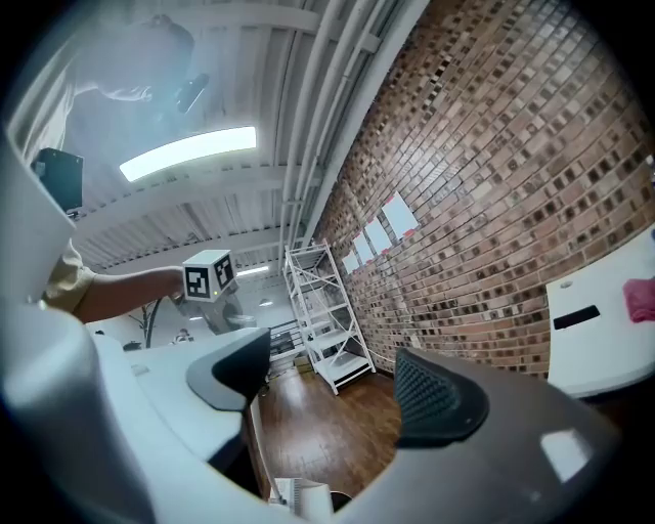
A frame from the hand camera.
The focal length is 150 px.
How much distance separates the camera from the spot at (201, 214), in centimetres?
around 203.2 cm

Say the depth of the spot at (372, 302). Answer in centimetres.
around 156.8 cm

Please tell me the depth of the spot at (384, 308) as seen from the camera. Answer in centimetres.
around 140.3 cm

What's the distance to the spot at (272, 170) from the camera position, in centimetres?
around 179.6 cm

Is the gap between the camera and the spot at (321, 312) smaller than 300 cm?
yes

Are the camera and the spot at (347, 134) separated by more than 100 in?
no

